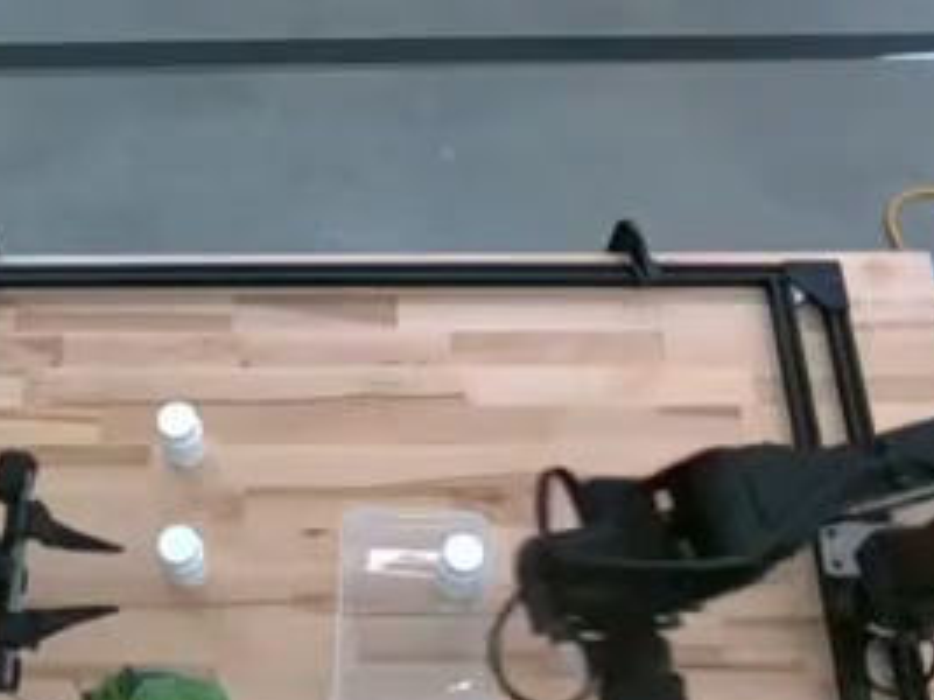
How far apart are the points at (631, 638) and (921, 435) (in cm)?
24.3
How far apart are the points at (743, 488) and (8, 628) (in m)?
0.551
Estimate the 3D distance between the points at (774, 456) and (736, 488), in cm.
3.1
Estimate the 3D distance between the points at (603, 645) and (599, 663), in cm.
1.4
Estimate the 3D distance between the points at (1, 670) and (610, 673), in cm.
45.0
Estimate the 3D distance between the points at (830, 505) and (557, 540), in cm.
15.4
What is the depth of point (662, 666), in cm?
78.7
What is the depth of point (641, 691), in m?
0.763
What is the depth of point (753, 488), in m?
0.635
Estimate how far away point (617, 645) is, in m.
0.789
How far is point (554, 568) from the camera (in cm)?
67.2
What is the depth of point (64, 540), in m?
0.894
